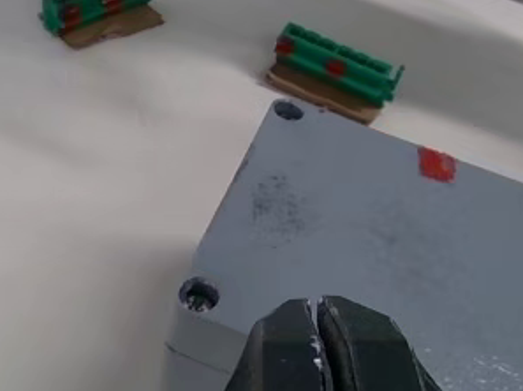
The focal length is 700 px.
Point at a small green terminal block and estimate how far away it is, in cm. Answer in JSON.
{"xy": [305, 51], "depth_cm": 25.6}
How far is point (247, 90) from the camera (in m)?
0.268
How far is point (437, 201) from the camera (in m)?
0.169
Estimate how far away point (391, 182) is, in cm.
17.1
